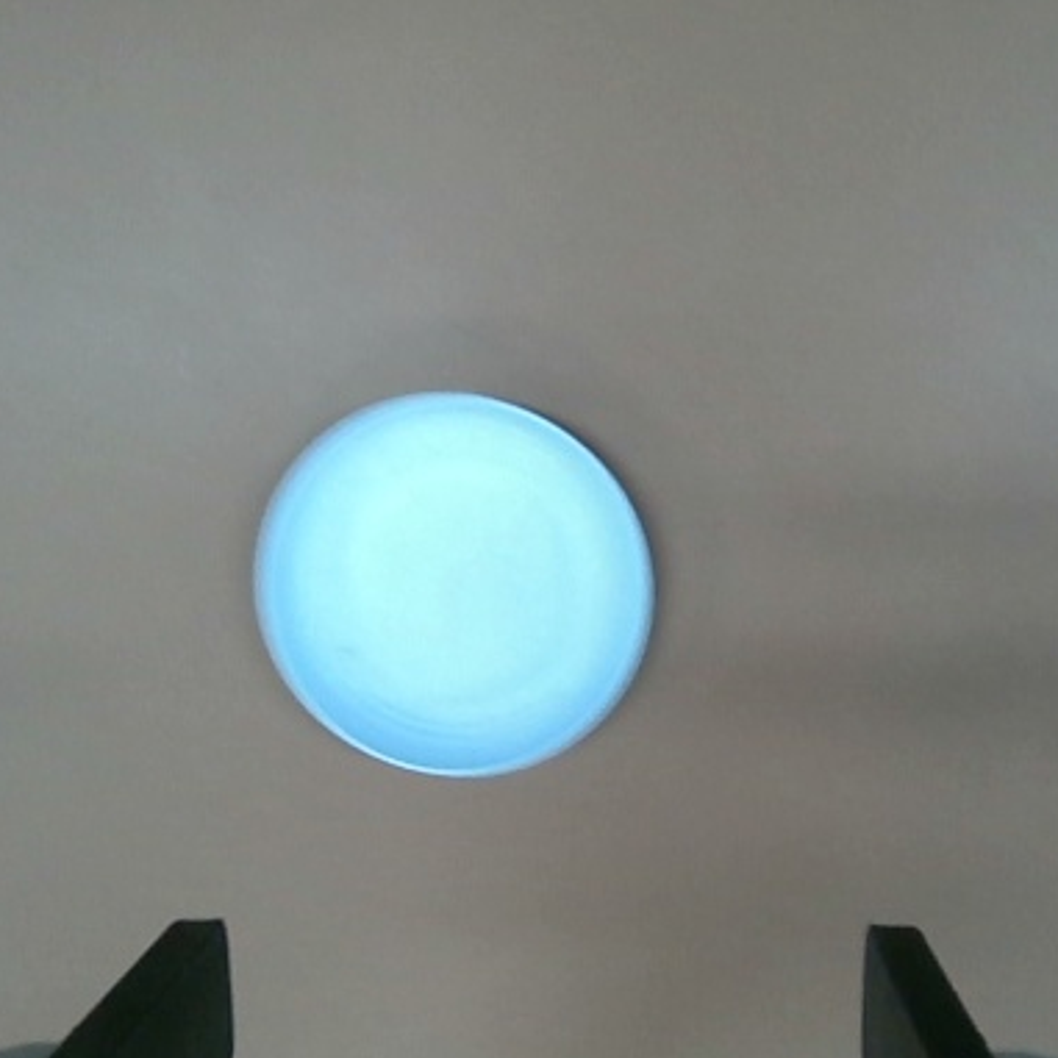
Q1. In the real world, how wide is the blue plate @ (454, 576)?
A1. 0.203 meters

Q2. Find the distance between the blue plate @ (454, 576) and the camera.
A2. 0.570 meters

